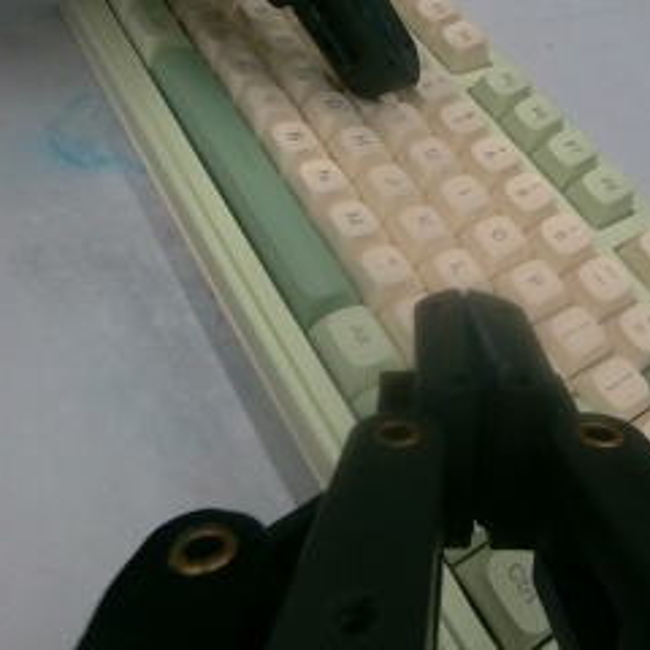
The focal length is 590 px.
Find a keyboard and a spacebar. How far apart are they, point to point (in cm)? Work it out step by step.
Keyboard: at (356, 204), depth ≈ 17.8 cm
Spacebar: at (304, 269), depth ≈ 16.2 cm
Difference in the image plane ≈ 2.5 cm
Depth difference = 17.8 − 16.2 = 1.6 cm
Total distance = √(difference in the image plane² + depth difference²) = √(2.5² + 1.6²) = 3.0 cm
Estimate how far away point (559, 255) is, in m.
0.18
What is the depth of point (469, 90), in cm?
22.3
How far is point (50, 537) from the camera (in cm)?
13.7
